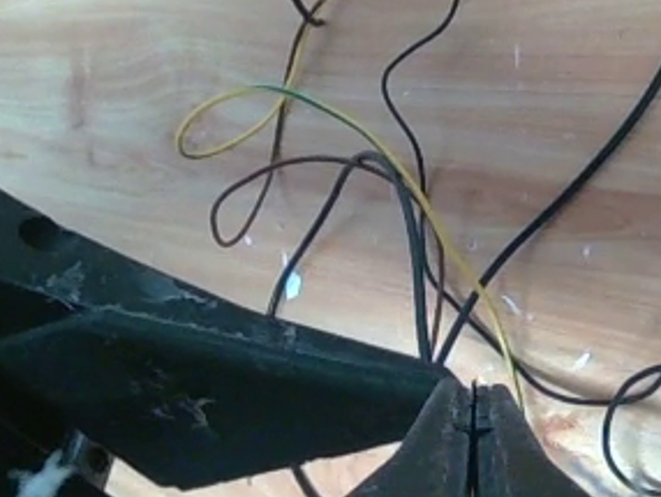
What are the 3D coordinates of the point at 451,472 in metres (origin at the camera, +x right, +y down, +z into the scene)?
(0.014, 0.026, 0.103)

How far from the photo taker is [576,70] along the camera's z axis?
0.806 ft

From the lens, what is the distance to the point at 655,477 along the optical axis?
222 mm

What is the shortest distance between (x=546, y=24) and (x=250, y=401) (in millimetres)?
147

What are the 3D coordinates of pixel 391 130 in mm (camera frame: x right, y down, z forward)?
(21, -38, 295)

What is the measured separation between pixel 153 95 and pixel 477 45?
0.17 meters

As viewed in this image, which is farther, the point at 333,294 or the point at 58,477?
the point at 333,294

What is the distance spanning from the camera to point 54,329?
16.2 cm

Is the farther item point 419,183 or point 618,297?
point 419,183

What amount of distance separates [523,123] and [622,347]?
72 millimetres

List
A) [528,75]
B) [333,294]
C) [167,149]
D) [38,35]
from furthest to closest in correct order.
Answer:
[38,35]
[167,149]
[333,294]
[528,75]

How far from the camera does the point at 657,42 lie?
0.749 feet

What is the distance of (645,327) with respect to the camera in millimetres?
226

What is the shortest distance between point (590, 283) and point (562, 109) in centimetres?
5.0

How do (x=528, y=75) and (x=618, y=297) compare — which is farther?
(x=528, y=75)

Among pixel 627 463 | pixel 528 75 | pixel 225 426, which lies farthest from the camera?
pixel 528 75

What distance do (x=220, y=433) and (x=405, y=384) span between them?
42 millimetres

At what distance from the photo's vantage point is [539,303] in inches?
9.86

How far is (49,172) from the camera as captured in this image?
1.483 ft

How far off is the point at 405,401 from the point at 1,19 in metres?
0.40

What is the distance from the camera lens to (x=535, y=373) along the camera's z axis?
25.1 centimetres

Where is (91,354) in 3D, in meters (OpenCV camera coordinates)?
(-0.041, 0.019, 0.166)

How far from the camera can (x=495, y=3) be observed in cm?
26.7
